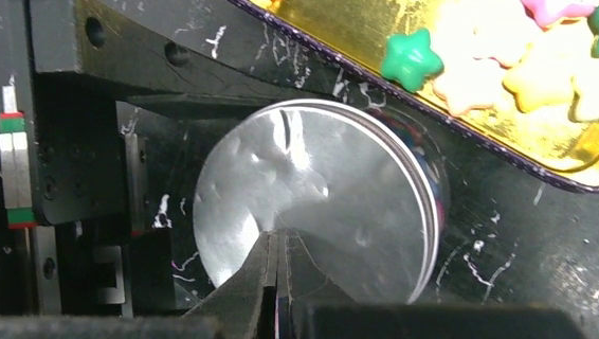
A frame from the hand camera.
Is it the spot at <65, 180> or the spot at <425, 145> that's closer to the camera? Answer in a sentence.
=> The spot at <65, 180> is closer.
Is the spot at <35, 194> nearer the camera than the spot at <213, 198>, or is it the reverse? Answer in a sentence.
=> The spot at <35, 194> is closer.
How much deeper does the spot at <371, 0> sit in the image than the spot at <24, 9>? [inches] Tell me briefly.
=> 3.2in farther.
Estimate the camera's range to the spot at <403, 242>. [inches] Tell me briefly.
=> About 5.4in.
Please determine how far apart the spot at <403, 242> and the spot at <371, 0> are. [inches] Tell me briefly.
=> approx 4.2in
